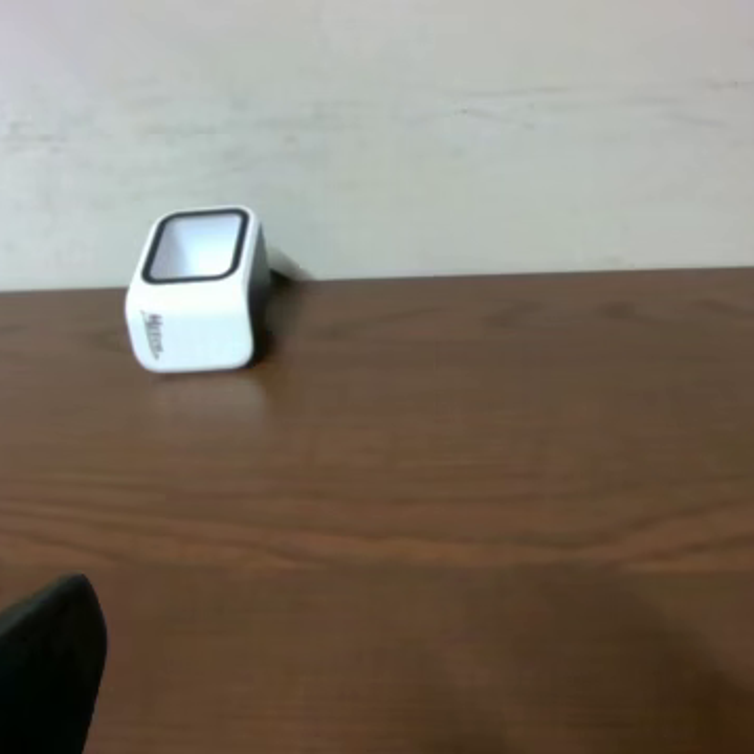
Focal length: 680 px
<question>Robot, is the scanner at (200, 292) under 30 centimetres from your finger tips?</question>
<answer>No.</answer>
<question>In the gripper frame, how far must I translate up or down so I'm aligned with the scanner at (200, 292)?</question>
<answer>Down: 7.3 centimetres.</answer>
